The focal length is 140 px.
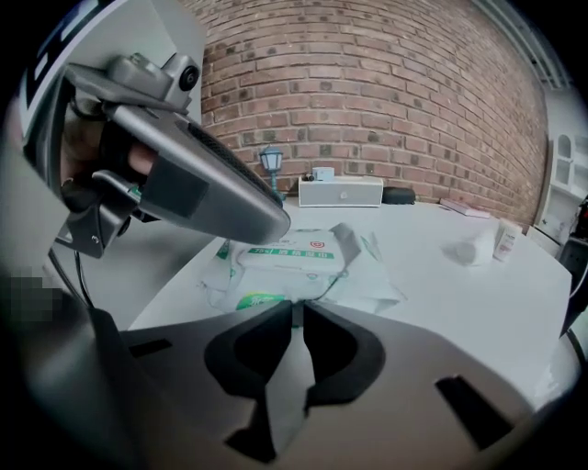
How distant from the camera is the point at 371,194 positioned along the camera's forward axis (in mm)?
359

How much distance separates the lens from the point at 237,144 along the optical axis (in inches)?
17.17

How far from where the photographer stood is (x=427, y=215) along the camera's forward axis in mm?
329

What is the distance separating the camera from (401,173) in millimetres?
442

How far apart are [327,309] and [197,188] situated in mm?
102

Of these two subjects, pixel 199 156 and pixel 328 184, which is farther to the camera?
pixel 328 184

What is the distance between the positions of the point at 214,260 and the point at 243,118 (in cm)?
51.9

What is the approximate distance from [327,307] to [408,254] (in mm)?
171

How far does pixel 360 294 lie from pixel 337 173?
468 millimetres

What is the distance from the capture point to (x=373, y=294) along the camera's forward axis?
9.2cm

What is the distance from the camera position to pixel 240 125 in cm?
40.3

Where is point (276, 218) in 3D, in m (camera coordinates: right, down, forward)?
(-0.012, -0.008, 0.073)

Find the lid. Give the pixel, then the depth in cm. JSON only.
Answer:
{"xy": [292, 247], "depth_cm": 13.5}

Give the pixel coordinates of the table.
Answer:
(459,302)

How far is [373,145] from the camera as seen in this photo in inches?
16.11

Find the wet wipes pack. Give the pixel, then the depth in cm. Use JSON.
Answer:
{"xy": [302, 267], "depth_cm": 11.0}

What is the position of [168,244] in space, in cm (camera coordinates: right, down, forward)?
(-34.9, 2.9, 29.3)

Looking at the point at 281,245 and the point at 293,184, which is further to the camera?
the point at 293,184

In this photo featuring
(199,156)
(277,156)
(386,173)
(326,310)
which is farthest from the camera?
(386,173)

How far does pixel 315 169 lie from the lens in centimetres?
40.1
